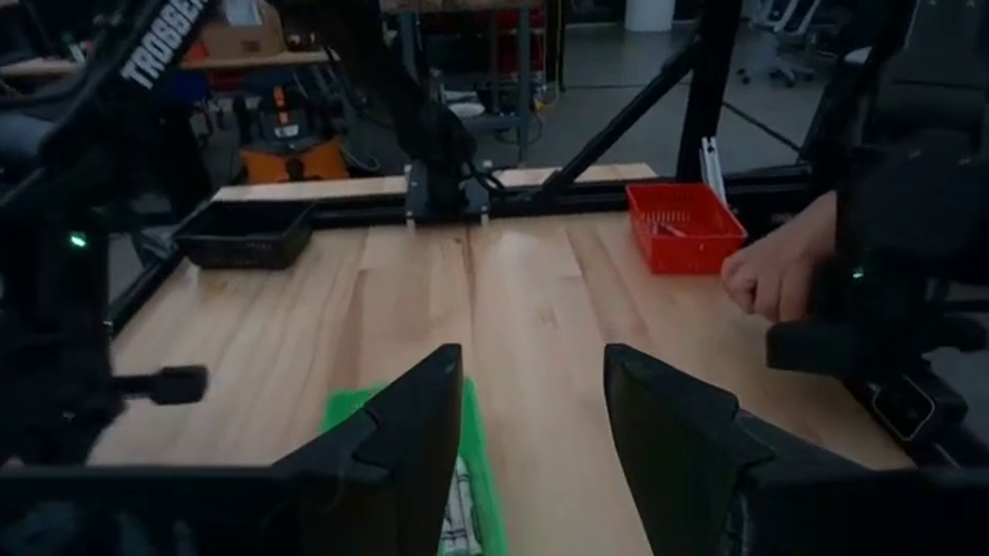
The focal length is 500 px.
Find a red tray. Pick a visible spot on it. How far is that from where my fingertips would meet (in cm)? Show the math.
Where the fingertips would meet: pixel (544, 369), depth ≈ 11.0 cm
Red tray: pixel (705, 244), depth ≈ 58.7 cm
Forward = object depth − fingertip depth = 58.7 − 11.0 = 47.7 cm
Right of the fingertips ≈ 23.4 cm
Down from the fingertips ≈ -6.3 cm
Total distance = √(forward² + right² + down²) = √(47.7² + 23.4² + (-6.3)²) = 53.5 cm
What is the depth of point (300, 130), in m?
2.32
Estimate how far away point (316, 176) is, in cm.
232.8
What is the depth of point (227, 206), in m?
0.70
